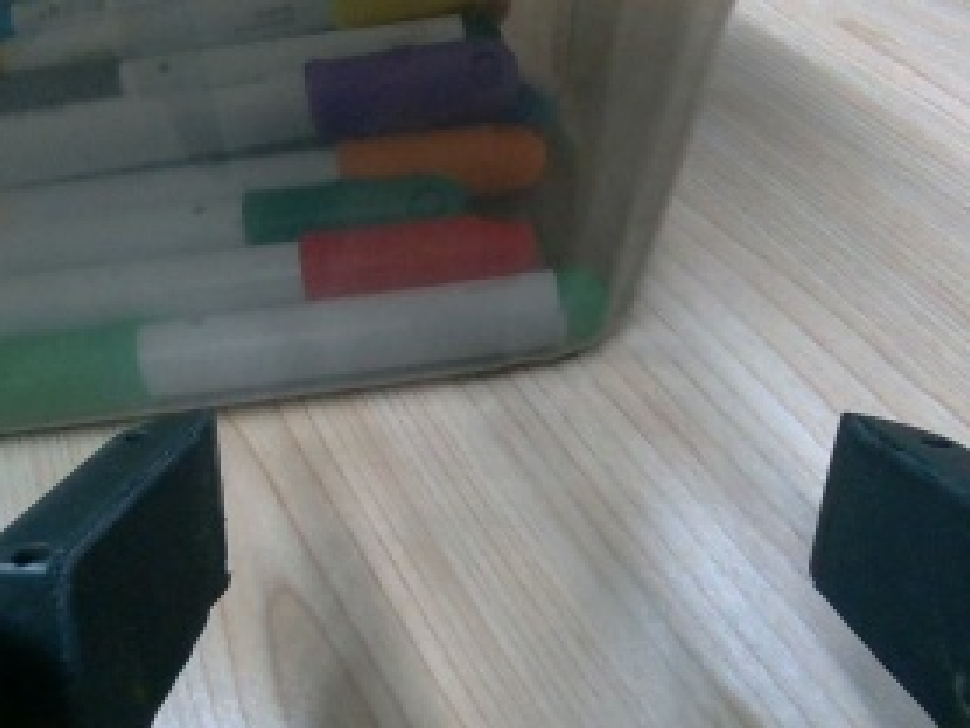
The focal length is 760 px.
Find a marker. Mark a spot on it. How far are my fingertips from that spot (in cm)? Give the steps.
Where the fingertips would meet: pixel (503, 463), depth: about 11.2 cm
Marker: pixel (376, 341), depth: about 15.2 cm
Forward = object depth - fingertip depth = 15.2 - 11.2 = 4.0 cm
Right of the fingertips: about -2.2 cm
Down from the fingertips: about -2.2 cm
Straight-line distance = sqrt(forward^2 + right^2 + down^2) = sqrt(4.0^2 + (-2.2)^2 + (-2.2)^2) = 5.1 cm
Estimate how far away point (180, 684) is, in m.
0.119
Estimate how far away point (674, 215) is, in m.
0.184
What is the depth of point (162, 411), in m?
0.152
